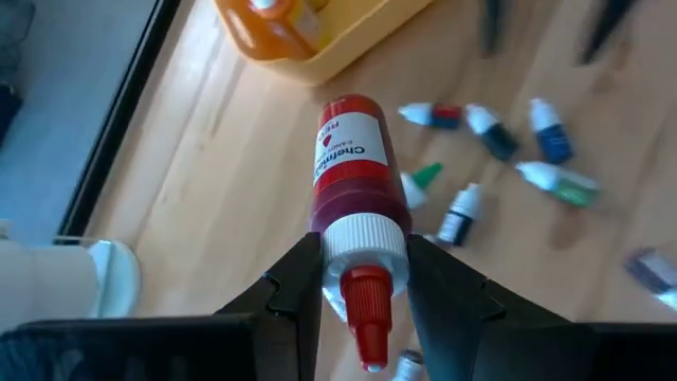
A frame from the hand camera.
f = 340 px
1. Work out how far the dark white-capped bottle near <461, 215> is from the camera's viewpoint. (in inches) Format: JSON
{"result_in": 9.7}
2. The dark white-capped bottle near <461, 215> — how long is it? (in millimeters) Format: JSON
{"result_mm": 49}
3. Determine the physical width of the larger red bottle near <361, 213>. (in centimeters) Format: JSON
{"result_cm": 3.0}
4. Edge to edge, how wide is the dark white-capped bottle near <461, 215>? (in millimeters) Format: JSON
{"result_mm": 18}
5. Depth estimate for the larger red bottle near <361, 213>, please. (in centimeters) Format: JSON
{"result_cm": 10.3}
